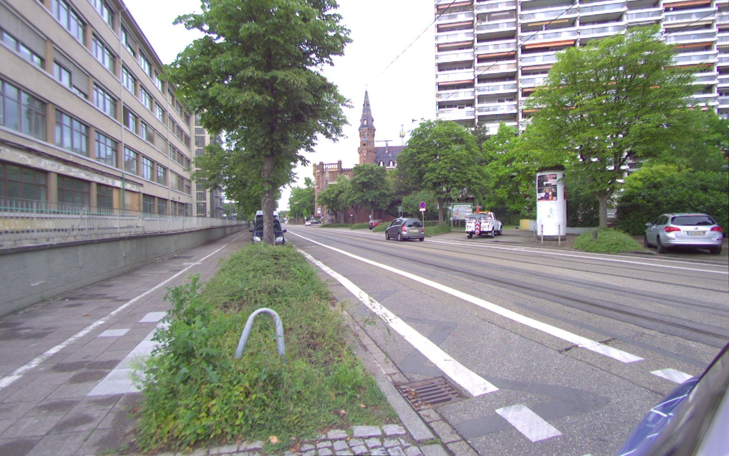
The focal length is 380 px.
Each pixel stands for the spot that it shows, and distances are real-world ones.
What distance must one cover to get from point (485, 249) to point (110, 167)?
3194 cm

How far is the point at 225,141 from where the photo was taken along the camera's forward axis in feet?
79.6

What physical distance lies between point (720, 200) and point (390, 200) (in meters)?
49.2

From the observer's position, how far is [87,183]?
95.6 feet

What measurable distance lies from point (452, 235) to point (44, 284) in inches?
1075

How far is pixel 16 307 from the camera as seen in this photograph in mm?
5794

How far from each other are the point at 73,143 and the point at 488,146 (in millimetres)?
39906

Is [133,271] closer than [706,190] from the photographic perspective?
Yes

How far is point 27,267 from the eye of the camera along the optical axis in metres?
6.10

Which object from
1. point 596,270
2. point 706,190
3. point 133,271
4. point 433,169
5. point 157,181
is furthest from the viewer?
point 157,181

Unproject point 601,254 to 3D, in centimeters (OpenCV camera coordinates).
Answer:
(905, 110, 1410)

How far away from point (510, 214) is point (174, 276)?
41.9 meters

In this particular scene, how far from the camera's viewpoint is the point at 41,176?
2341cm

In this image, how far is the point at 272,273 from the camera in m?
7.11

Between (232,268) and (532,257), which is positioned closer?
(232,268)

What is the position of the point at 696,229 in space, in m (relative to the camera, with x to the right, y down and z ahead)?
(11.89, 0.19, 13.30)

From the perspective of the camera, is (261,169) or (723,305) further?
(261,169)

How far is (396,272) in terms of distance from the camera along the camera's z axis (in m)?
10.1

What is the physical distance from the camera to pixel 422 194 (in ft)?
176

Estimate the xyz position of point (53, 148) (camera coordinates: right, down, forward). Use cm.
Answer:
(-1929, -458, 2376)

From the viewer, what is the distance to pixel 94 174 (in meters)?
29.8

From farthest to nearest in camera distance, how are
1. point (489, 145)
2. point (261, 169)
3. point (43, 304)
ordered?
point (489, 145), point (261, 169), point (43, 304)

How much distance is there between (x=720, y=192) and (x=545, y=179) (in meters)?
7.65
